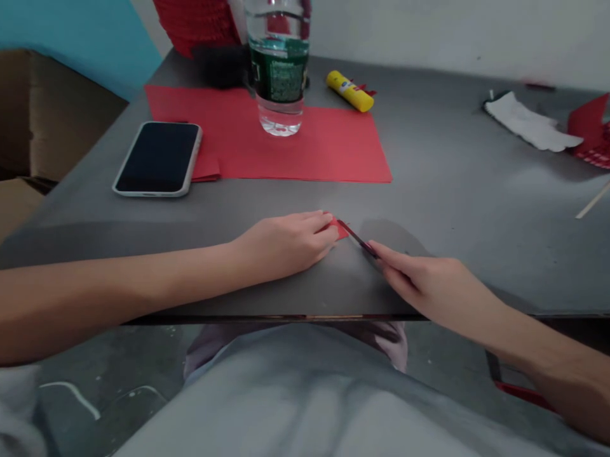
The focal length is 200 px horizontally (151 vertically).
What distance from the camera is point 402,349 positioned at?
1.359 ft

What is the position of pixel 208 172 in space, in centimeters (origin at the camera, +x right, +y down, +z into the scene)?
(-12.2, -9.5, 26.0)

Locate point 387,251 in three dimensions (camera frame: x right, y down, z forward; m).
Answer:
(0.085, 0.031, 0.199)

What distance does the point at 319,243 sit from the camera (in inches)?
7.10

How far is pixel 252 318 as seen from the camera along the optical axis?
8.09 inches

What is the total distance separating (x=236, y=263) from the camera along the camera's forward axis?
0.164 metres

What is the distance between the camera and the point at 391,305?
0.213m

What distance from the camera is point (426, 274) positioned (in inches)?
6.21

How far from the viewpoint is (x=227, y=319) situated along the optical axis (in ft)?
0.673

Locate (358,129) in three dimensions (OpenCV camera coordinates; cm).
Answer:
(9.2, -22.4, 33.9)

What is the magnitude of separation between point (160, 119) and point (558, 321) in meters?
0.629

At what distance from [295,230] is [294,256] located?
30 millimetres

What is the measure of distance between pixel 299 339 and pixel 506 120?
681 millimetres

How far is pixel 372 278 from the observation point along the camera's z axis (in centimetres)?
22.5

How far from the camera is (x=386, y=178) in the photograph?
0.972ft
